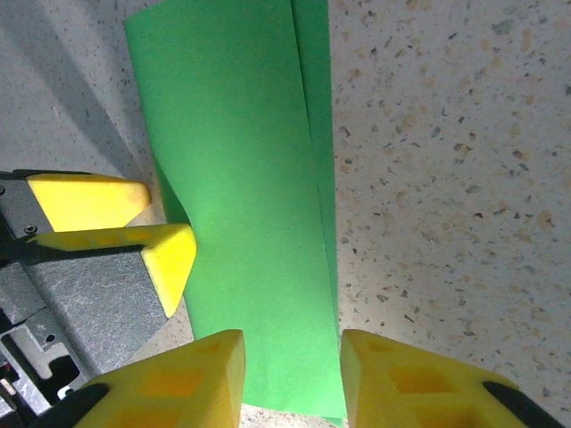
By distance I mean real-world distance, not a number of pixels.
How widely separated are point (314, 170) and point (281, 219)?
1.03 inches

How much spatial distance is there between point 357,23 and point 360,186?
2.11 inches

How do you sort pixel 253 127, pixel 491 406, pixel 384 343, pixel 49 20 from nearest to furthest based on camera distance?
pixel 491 406
pixel 384 343
pixel 253 127
pixel 49 20

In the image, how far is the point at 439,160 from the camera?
0.108m

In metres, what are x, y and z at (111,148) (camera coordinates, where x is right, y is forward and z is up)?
(-0.120, 0.238, 0.047)

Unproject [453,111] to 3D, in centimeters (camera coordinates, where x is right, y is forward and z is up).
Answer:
(4.9, 10.1, 3.1)

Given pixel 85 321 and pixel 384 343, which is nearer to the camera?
pixel 384 343

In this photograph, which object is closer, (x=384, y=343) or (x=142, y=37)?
(x=384, y=343)

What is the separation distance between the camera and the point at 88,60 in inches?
8.76

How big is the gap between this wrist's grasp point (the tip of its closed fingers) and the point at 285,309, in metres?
0.070

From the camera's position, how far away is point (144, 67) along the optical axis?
0.158 m

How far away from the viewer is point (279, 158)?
140 mm

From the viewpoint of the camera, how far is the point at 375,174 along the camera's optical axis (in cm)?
12.3

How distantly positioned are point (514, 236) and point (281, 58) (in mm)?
97

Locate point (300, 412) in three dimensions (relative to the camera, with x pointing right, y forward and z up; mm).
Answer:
(7, 183, -103)

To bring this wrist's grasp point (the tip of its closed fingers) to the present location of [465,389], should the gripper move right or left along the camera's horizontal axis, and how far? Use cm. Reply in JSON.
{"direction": "right", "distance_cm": 3.0}

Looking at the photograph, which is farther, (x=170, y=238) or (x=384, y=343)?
(x=170, y=238)

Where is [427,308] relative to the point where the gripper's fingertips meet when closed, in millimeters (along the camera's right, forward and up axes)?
(49, 32, 2)

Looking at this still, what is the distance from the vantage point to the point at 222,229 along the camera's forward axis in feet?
0.533

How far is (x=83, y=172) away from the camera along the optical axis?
218mm

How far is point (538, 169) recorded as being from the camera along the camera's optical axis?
9.3 centimetres

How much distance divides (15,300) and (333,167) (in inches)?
4.60

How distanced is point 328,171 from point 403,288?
5.2 centimetres

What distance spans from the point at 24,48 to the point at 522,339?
1.240ft

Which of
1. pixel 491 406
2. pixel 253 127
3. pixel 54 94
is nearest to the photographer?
pixel 491 406

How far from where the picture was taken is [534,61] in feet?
0.284

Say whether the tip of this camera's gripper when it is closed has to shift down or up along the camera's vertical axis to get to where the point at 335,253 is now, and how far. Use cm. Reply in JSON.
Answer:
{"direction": "up", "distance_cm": 2.0}
